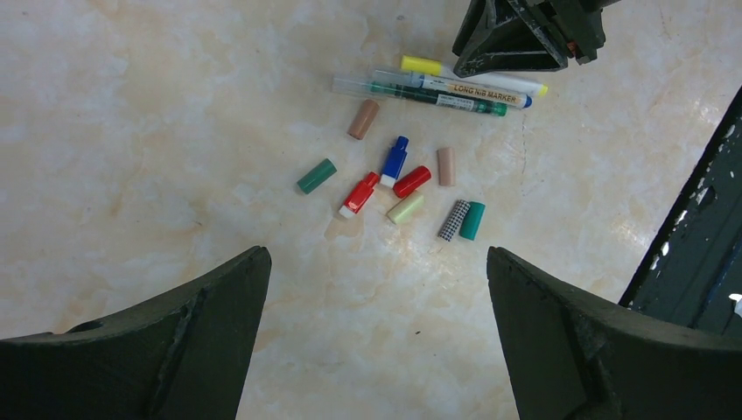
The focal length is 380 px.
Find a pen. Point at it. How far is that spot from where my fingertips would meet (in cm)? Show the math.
Where the fingertips would meet: at (377, 259), depth: about 14.9 cm
Pen: at (348, 85), depth: about 29.6 cm
Forward = object depth - fingertip depth = 29.6 - 14.9 = 14.7 cm
Right of the fingertips: about -2.2 cm
Down from the fingertips: about -11.7 cm
Straight-line distance = sqrt(forward^2 + right^2 + down^2) = sqrt(14.7^2 + (-2.2)^2 + (-11.7)^2) = 18.9 cm
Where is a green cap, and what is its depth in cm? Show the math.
Pixel: (323, 171)
Edges: (301, 189), (332, 164)
Span in pixels = sqrt((332 - 301)^2 + (189 - 164)^2) = 40 px
Actual span: about 3.0 cm
Depth = focal length * actual span / span in pixels = 380 * 3.0 / 40 = 28.5 cm
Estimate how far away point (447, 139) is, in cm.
30.8
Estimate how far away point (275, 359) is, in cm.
29.1
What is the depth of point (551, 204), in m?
0.320
